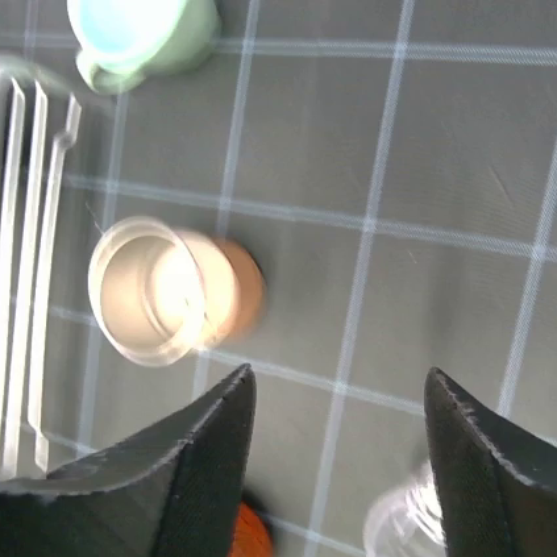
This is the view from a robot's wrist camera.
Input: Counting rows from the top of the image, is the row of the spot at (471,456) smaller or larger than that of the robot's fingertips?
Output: larger
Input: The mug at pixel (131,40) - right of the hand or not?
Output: nope
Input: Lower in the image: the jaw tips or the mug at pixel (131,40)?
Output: the jaw tips
